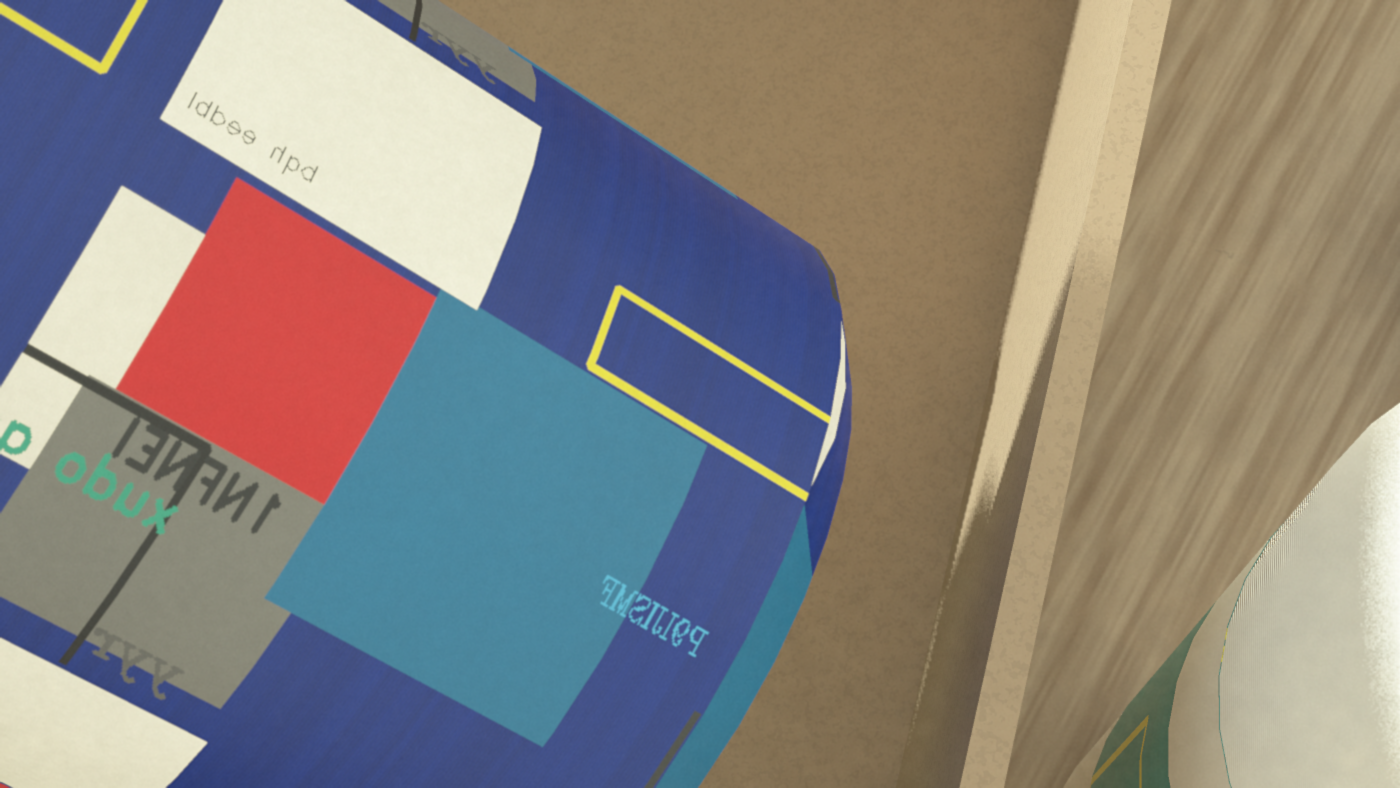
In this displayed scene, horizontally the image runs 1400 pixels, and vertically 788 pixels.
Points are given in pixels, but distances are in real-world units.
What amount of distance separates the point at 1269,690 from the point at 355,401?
8.6cm

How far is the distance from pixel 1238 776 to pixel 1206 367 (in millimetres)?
151

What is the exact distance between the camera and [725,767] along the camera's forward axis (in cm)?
32.8

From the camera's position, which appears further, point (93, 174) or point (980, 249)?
point (980, 249)

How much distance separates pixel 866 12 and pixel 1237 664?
186 millimetres

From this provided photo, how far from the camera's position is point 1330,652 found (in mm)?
189

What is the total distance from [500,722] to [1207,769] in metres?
0.080

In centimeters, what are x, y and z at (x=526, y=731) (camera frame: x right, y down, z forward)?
(-1.4, 2.7, 18.1)

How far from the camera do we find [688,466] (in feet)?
0.603

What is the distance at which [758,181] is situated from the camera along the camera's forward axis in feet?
1.187

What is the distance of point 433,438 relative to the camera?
0.573 ft

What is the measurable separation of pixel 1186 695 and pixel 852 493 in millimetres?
113

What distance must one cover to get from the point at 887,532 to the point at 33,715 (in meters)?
0.182

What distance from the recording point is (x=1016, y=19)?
37.3 cm

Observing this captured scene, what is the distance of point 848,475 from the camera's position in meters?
0.344

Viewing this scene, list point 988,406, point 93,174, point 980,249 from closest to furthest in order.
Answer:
point 93,174 → point 988,406 → point 980,249

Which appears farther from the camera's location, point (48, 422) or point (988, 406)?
point (988, 406)

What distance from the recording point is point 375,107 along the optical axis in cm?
18.0

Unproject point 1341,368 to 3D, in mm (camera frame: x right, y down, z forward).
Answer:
(102, -4, 355)

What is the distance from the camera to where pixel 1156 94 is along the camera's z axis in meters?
0.372

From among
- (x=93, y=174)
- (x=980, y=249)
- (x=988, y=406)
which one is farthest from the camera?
(x=980, y=249)

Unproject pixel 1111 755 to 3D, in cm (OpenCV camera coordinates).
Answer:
(5.1, 4.5, 27.8)
